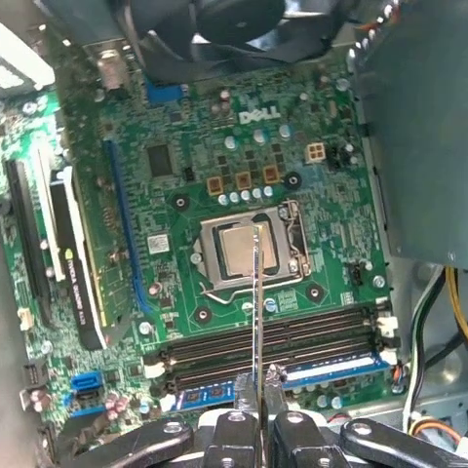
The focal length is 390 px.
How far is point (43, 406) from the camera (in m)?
0.248
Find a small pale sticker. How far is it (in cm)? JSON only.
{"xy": [158, 243], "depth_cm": 25.5}
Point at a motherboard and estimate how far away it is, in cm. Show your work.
Position in the image: (134, 190)
Edge pixels: (6, 254), (372, 198)
Size in pixels = √((372 − 6)² + (254 − 198)²) = 370 px
Real size ≈ 24.5 cm
Depth = focal length × real size ÷ size in pixels = 390 × 24.5 ÷ 370 = 25.8 cm
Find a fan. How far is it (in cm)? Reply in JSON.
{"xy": [186, 41], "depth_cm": 17.9}
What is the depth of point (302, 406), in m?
0.255
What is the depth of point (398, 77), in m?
0.210
